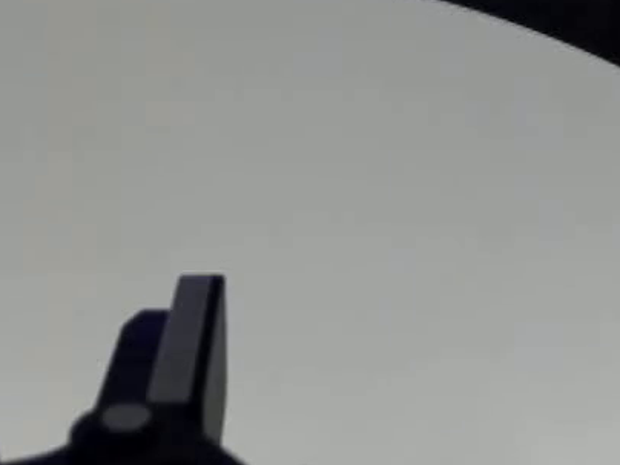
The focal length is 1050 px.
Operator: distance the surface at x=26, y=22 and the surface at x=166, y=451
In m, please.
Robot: 0.384 metres
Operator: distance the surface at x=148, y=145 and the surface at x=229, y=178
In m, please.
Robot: 0.041 metres
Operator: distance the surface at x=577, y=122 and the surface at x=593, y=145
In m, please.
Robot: 0.014 metres
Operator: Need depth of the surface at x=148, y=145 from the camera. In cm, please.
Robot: 47.9 centimetres
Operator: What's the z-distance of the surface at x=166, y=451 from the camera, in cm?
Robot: 11.3 centimetres
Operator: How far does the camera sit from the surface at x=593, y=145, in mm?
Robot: 520 millimetres
